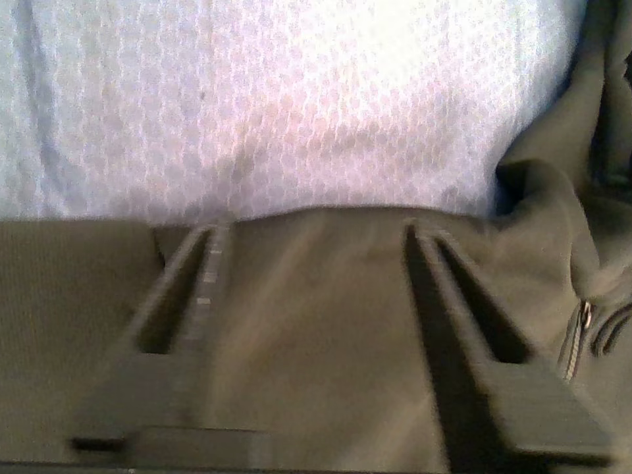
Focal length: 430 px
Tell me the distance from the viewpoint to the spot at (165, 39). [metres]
approx. 0.142 meters
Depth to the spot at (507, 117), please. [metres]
approx. 0.265 meters
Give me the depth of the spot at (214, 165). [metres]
approx. 0.154 meters
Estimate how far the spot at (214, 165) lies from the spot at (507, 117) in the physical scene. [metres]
approx. 0.195 meters
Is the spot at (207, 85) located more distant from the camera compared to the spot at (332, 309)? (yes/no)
no
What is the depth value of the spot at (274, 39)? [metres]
approx. 0.168 meters
